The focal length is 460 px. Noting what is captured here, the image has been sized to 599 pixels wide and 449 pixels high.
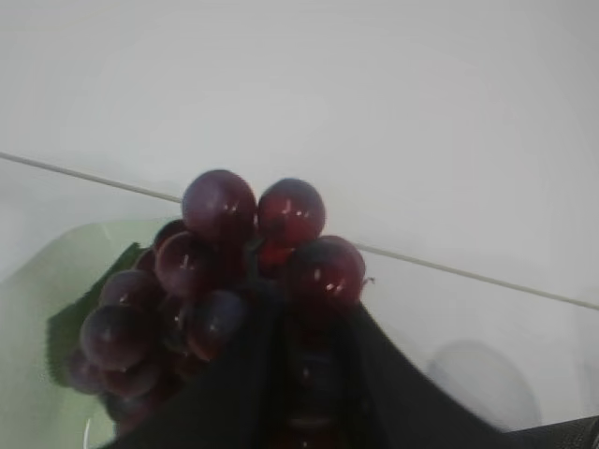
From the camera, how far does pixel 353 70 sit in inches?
17.90

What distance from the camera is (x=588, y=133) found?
505mm

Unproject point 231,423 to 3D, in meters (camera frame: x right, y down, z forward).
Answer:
(-0.010, 0.031, 0.067)

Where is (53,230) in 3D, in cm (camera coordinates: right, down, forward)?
(-15.5, 1.3, 29.3)

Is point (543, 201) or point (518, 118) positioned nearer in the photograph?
point (543, 201)

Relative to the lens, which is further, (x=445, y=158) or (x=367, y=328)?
(x=445, y=158)

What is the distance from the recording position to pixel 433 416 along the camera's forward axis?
6.9cm

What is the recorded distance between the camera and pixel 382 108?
43.7cm

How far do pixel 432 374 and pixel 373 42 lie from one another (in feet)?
1.106

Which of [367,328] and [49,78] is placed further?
[49,78]

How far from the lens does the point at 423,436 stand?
0.209 ft

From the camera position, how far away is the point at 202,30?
0.427 metres

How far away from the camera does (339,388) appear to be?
0.108m

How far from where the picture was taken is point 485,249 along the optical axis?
38.0 cm

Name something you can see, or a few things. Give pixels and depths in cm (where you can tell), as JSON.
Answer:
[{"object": "grapes", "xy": [253, 253]}, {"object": "plate", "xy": [47, 291], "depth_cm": 22.9}]

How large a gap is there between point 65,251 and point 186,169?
0.122m

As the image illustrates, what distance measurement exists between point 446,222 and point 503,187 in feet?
0.266

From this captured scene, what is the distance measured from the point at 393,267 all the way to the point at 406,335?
51mm
